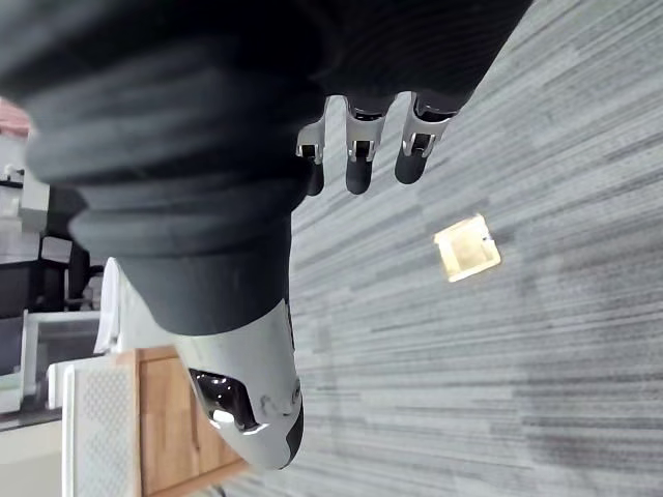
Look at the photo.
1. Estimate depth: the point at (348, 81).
~68 millimetres
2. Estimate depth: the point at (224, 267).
~71 millimetres
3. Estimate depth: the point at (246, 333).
~81 millimetres
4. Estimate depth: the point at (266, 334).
~86 millimetres
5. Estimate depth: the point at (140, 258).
~66 millimetres
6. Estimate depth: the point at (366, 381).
~860 millimetres
